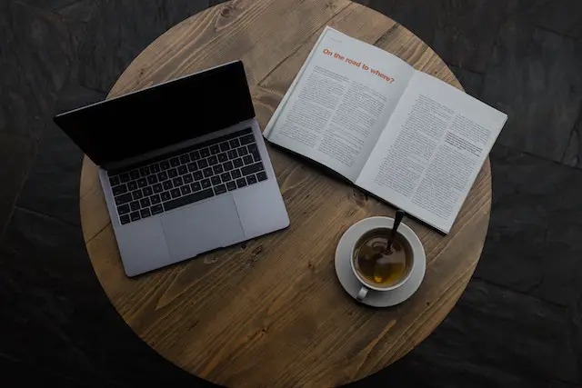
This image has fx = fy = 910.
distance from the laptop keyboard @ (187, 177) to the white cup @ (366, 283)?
Best guess: 36.2 cm.
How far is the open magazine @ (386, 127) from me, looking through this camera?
Close to 158.6 cm.
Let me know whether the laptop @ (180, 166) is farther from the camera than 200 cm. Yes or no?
no
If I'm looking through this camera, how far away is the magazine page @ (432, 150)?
157.7 cm.
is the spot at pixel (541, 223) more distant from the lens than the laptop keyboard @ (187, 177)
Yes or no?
yes
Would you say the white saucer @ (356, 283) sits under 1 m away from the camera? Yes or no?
no
